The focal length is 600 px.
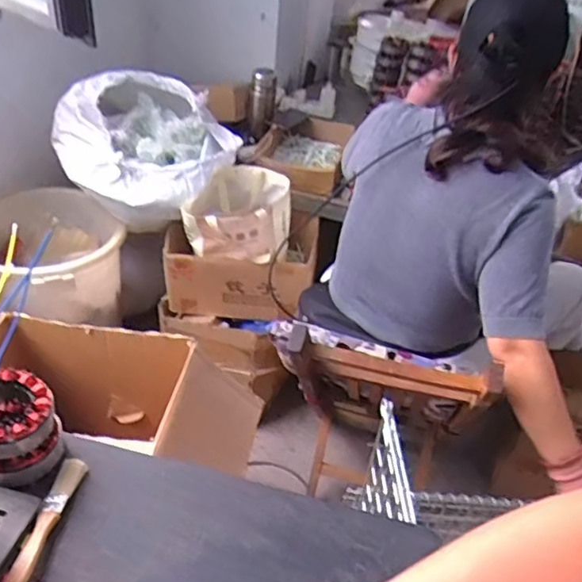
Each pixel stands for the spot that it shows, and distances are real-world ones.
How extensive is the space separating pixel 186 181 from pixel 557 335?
0.905 m

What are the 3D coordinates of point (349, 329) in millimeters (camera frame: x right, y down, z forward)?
(114, 77, 1184)

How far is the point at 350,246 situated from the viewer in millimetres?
1136

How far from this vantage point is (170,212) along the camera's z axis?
147.4 cm

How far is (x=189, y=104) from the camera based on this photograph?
1504mm

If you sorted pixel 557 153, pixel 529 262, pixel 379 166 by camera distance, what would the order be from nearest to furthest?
pixel 529 262
pixel 379 166
pixel 557 153

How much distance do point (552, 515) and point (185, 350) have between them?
93.3 centimetres

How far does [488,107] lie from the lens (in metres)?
0.981

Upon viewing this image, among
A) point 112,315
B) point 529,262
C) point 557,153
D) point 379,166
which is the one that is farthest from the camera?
point 557,153

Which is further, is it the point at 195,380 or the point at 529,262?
the point at 195,380

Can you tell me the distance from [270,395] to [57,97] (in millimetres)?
984

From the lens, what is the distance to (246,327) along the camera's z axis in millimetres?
1539

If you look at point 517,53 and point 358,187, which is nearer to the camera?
point 517,53

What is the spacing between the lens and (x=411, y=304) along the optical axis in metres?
1.085

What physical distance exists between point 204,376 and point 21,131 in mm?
918

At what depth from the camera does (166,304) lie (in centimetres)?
155.4

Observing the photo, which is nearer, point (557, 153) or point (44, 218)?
point (44, 218)

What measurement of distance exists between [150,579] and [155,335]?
70.7cm

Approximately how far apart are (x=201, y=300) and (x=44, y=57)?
29.76 inches

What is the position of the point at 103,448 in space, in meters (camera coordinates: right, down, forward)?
(-0.196, 0.164, 0.608)

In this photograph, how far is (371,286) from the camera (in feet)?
3.609

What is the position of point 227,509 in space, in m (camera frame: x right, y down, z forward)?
(-0.060, 0.209, 0.558)

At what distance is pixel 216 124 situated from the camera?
59.63 inches
